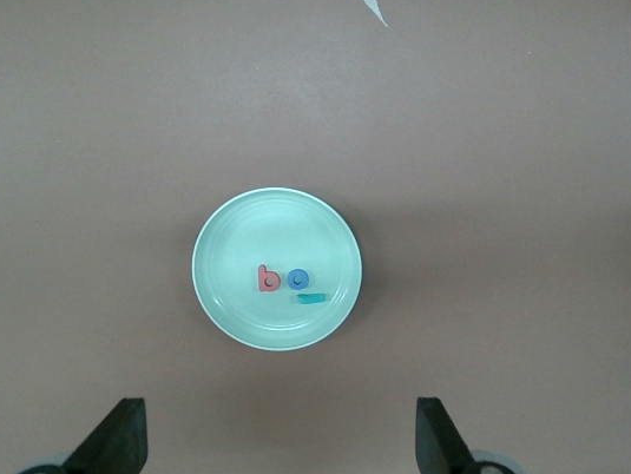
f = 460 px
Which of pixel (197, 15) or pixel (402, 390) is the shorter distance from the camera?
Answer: pixel (197, 15)
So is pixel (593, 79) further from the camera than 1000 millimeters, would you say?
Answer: no
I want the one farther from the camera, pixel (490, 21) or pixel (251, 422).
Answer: pixel (251, 422)
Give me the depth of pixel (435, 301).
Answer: 568 millimeters
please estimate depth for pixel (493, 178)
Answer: 536 millimeters
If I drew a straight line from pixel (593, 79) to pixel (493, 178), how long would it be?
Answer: 153 millimeters
